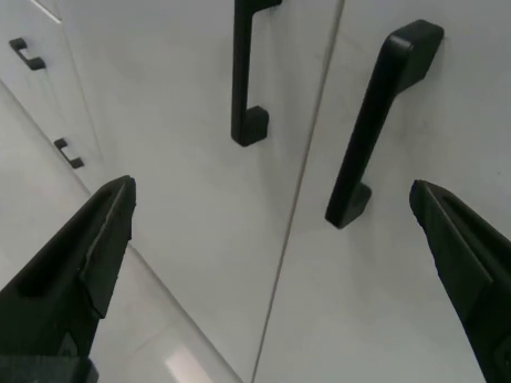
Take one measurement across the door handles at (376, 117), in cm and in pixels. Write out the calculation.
Physical size ≈ 9.6 cm
Opposite edges: (329, 221), (422, 20)
Size in the image = √((422 - 329)² + (221 - 20)²) = 221 px
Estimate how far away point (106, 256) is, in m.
0.10
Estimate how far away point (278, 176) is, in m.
0.24
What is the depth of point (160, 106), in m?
0.32
